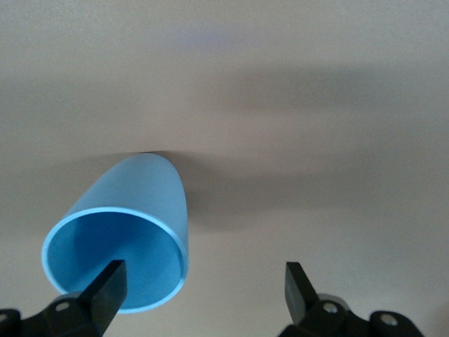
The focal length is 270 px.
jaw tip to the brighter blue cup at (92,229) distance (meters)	0.09
